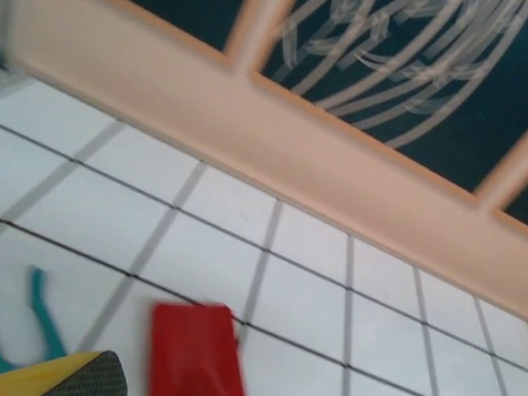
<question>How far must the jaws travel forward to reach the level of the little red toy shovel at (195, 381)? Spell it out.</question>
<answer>one hundred forty-eight millimetres</answer>
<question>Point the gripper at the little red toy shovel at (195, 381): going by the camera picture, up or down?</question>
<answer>down</answer>
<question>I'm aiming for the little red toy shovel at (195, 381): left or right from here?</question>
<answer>left</answer>
